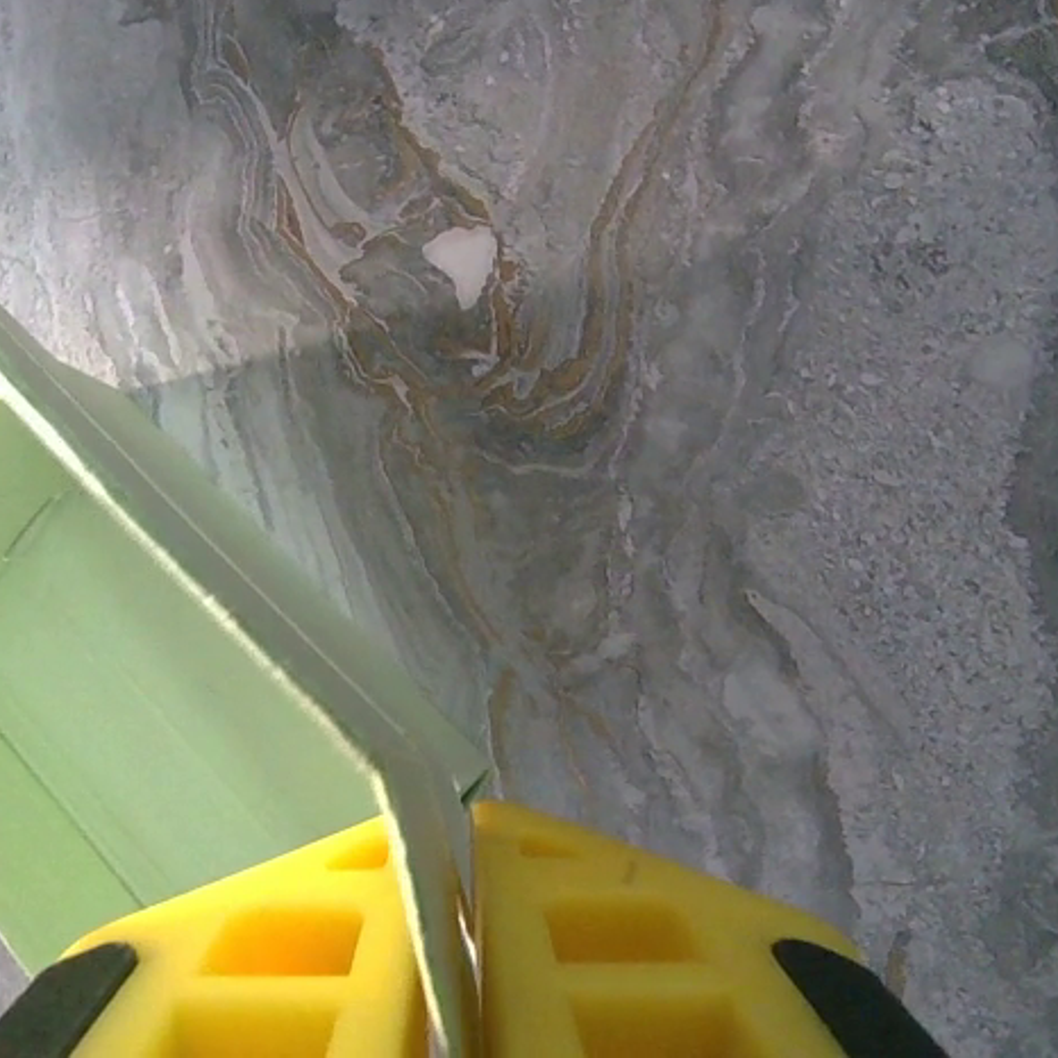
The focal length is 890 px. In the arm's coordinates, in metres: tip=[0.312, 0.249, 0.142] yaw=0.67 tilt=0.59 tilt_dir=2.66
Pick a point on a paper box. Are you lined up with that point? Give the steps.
Paper box: at (103, 673)
Where the gripper would land: (591, 704)
Error right in the image ≈ -0.133 m
Error up in the image ≈ 0.007 m
Image right, in the arm's axes = (cos(yaw), sin(yaw)) = (cos(0.67), sin(0.67)) = (0.784, 0.621)
Image up, in the arm's axes = (-sin(yaw), cos(yaw)) = (-0.621, 0.784)
Move = error right × image right + error up × image up = -0.133 × (0.784, 0.621) + 0.007 × (-0.621, 0.784) = (-0.109, -0.077) m
Goal = tip + move = (0.312, 0.249) + (-0.109, -0.077) = (0.203, 0.172) m
Length of the move = √((-0.109)² + (-0.077)²) = 0.133 m
Lined up (within 0.02 m)? 0.133 ≥ 0.02, so no
